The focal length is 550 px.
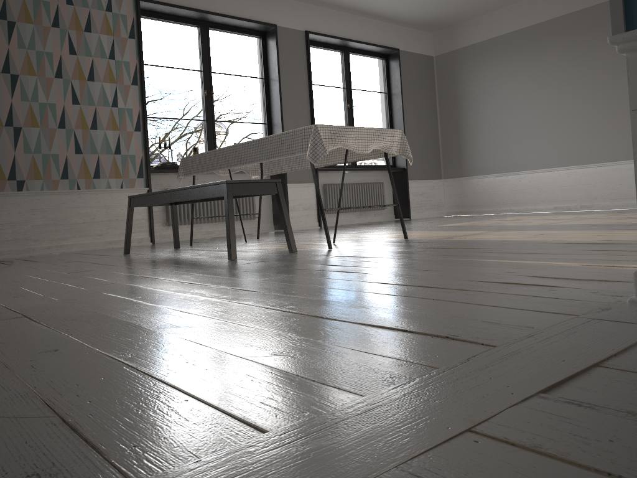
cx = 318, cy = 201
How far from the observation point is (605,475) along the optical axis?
0.50 metres

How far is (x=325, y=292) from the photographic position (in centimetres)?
170

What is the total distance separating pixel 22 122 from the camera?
5.10 meters

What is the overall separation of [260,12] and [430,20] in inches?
113

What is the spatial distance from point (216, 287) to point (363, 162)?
49.5 m

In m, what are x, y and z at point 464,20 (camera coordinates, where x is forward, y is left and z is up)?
(8.49, -2.25, 2.78)

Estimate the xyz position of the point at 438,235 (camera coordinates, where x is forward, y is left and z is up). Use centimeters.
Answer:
(405, -89, -25)

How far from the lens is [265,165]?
5280mm

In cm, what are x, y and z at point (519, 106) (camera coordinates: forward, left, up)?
(791, -288, 136)

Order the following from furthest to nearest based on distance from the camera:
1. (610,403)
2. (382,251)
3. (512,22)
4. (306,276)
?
(512,22) > (382,251) > (306,276) > (610,403)

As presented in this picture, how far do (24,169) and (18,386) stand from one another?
15.7 feet

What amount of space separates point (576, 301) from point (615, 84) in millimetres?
6630

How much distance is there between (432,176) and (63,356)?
8121 millimetres

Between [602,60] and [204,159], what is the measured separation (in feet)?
17.7

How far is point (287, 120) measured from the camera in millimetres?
7054

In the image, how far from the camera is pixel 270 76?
23.2ft

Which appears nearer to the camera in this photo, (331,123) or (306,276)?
(306,276)

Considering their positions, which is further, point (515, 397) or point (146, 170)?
point (146, 170)

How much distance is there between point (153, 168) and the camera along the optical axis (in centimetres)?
593

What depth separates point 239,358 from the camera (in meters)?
0.99

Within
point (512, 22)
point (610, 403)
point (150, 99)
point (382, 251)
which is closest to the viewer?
point (610, 403)

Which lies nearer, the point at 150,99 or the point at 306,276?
the point at 306,276

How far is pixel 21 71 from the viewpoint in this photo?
16.8 feet
